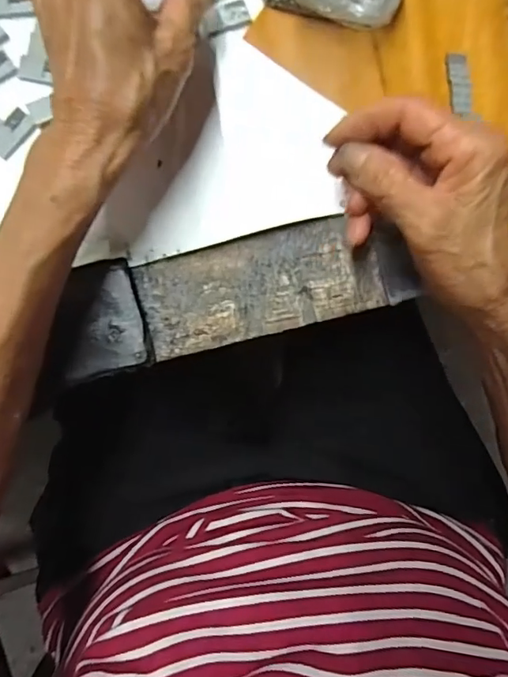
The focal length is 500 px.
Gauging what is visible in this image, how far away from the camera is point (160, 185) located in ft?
0.93

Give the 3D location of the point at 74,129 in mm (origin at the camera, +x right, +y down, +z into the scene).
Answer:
(-75, -89, 214)

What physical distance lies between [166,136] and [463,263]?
17.6 centimetres

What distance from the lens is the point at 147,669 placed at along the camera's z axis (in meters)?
0.25

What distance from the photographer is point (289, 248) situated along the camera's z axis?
11.44 inches

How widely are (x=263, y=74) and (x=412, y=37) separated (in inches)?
3.71

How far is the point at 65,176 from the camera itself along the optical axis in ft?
0.71

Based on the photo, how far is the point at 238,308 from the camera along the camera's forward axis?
291 millimetres

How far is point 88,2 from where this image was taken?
20.5 centimetres

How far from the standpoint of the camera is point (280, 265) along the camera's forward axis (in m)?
0.29

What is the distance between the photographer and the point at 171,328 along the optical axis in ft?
0.96

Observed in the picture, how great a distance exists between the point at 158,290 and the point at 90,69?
118 millimetres

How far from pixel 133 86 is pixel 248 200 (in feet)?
0.30

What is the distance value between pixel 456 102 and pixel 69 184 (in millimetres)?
223

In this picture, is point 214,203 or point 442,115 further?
point 214,203

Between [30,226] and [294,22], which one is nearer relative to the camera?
[30,226]

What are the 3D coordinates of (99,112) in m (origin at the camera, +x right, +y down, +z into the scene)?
(-0.064, -0.096, 0.213)

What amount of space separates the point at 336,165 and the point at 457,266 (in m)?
0.08

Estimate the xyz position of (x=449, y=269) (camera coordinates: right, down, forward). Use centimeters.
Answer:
(8.8, -3.1, 21.3)

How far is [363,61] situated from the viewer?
282 mm

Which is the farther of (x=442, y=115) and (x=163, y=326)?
(x=163, y=326)
